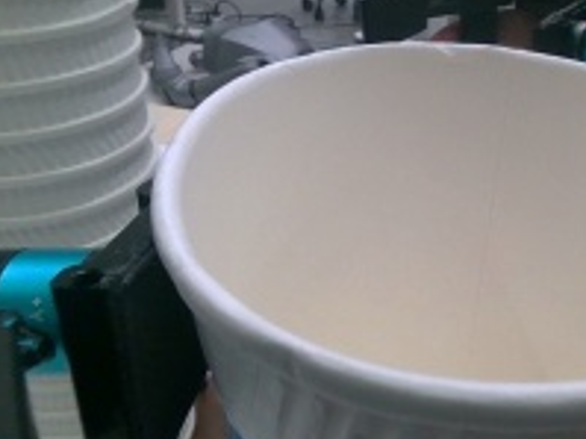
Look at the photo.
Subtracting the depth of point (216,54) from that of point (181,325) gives -205.9 cm.
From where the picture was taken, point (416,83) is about 9.5 cm away.
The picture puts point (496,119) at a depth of 9.4 cm.
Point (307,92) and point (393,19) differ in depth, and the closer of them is point (307,92).
